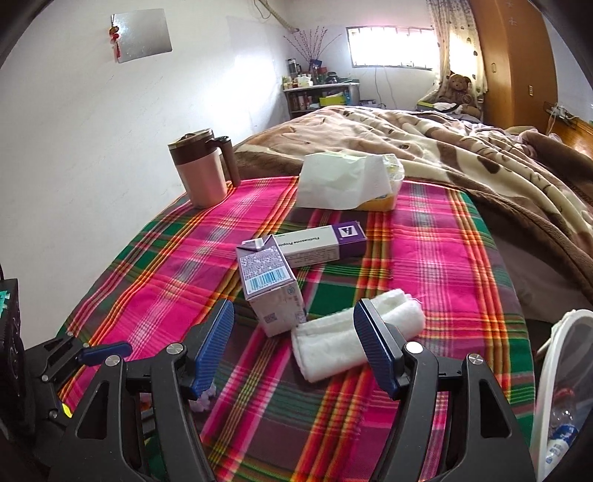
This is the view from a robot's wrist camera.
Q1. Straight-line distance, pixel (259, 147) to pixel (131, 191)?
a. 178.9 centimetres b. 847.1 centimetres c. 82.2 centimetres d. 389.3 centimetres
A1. c. 82.2 centimetres

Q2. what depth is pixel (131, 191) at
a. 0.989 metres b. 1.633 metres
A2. a. 0.989 metres

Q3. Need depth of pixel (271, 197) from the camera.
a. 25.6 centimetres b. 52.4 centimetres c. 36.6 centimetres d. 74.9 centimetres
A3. c. 36.6 centimetres

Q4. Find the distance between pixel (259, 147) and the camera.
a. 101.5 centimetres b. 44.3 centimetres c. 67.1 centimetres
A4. c. 67.1 centimetres

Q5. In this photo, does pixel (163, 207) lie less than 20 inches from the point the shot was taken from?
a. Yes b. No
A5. b. No

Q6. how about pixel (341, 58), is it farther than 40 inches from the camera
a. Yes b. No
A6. a. Yes

